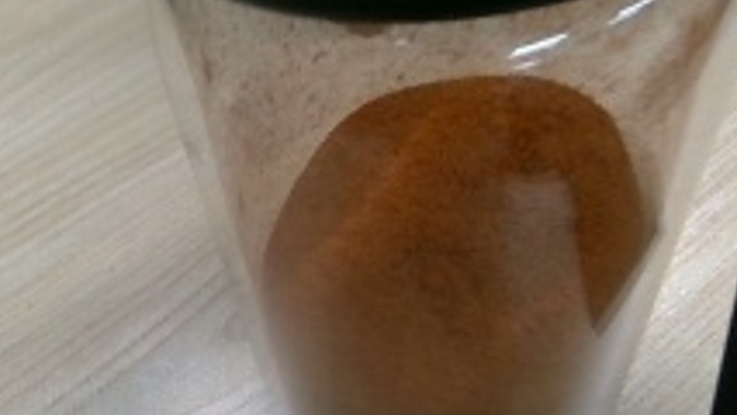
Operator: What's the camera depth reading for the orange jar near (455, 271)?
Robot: Around 104mm.
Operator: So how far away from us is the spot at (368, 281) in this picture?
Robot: Around 106mm.
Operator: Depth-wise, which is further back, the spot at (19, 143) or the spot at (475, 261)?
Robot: The spot at (19, 143).
